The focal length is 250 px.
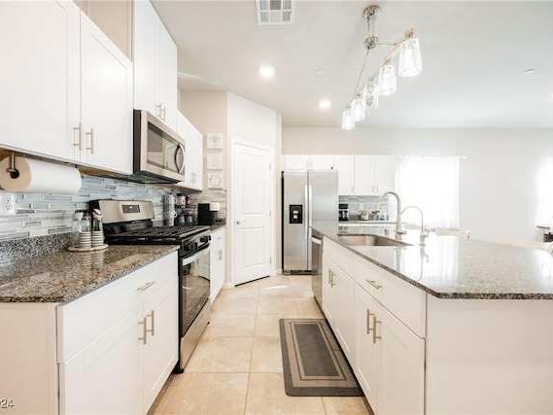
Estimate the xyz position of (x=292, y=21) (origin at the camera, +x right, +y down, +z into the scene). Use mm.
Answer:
(124, -1513, 2085)

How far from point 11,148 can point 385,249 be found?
1701 mm

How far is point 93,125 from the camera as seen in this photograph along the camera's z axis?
124cm

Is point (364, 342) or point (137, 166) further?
point (137, 166)

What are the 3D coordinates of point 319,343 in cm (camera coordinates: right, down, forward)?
(34, 109, 205)

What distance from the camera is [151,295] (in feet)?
4.08

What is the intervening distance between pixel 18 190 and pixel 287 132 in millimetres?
4415

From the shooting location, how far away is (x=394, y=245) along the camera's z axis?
1947mm

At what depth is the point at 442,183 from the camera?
5.01 meters

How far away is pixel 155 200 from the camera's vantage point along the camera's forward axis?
2597mm

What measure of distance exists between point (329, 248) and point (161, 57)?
2134mm

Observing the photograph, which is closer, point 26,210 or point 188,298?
point 26,210

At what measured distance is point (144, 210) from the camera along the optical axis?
2.18m

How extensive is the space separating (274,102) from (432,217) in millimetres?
3725

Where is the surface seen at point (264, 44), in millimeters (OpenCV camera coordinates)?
(-113, -1536, 2399)

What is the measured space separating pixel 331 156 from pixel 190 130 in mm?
2642

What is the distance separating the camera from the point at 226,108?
11.3ft

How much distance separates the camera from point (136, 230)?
6.63 ft

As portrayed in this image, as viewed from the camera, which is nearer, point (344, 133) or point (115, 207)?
point (115, 207)

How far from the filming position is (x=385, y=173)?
4674 mm

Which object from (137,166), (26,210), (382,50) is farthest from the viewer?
(382,50)

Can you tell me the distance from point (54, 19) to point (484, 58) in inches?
140

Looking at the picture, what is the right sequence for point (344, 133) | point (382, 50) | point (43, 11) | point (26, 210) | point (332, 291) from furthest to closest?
point (344, 133), point (382, 50), point (332, 291), point (26, 210), point (43, 11)
